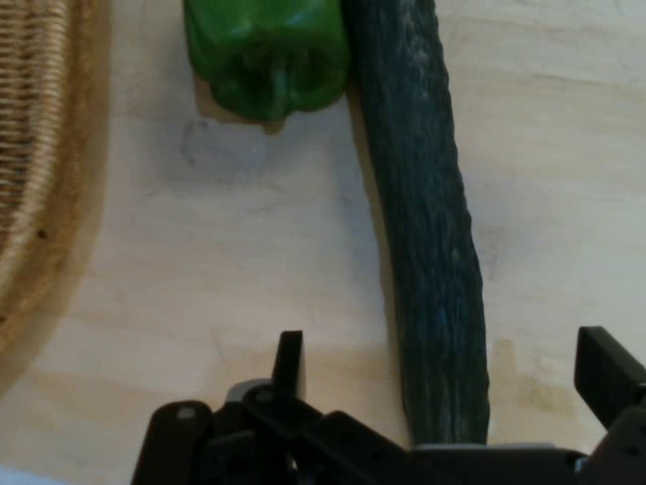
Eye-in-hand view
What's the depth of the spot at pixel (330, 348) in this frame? In this image, the depth of the spot at pixel (330, 348) is roughly 26.0 centimeters.
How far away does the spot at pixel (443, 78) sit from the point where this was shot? The depth of the spot at pixel (443, 78) is 24.8 centimeters.
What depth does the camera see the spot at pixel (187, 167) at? The spot at pixel (187, 167) is at a depth of 28.2 centimeters.
